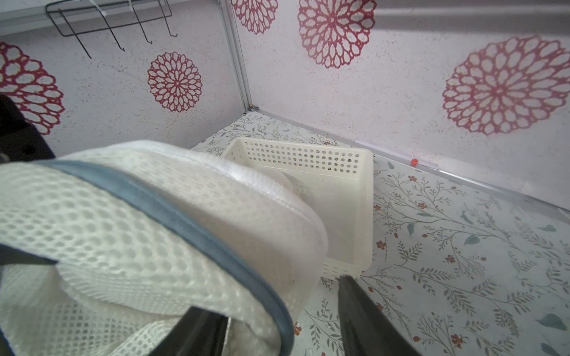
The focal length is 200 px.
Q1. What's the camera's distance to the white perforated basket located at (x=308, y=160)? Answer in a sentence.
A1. The camera is separated from the white perforated basket located at (x=308, y=160) by 0.500 meters.

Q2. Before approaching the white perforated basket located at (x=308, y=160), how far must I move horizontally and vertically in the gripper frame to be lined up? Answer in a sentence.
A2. It's 0.061 meters right and 0.107 meters down in the gripper's frame.

